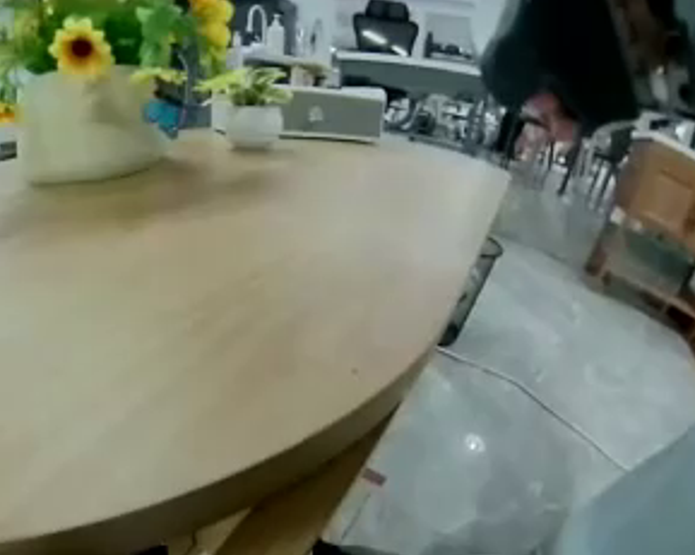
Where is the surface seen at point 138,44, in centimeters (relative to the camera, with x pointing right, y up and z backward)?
(-11.8, 15.7, -19.7)

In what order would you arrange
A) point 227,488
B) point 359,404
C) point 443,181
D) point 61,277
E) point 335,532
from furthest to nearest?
point 335,532 → point 443,181 → point 61,277 → point 359,404 → point 227,488

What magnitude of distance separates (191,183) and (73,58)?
9.9cm

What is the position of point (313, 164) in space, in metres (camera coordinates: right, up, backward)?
(-0.027, 0.101, -0.333)

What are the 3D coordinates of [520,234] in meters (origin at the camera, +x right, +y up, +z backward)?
(0.967, 0.264, -2.110)

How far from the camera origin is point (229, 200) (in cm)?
18.9

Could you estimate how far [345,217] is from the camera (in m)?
0.189

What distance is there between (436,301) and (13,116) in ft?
0.778

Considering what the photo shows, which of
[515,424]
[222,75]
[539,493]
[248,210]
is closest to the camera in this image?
[248,210]

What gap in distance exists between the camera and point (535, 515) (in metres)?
0.545

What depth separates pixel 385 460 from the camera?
1.930ft

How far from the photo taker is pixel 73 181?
0.675 ft

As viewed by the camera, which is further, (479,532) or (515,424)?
(515,424)

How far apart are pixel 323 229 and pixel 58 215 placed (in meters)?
0.130

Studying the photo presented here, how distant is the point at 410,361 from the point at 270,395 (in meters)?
0.037

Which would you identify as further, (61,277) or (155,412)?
(61,277)

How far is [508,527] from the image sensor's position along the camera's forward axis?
514 millimetres

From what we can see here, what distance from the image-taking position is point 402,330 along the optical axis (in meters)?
0.101

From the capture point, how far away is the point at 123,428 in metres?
0.050

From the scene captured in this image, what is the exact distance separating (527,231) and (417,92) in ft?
3.078

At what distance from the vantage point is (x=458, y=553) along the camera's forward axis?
1.492 ft

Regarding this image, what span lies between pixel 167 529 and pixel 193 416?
0.022 metres

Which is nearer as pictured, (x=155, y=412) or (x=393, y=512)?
(x=155, y=412)
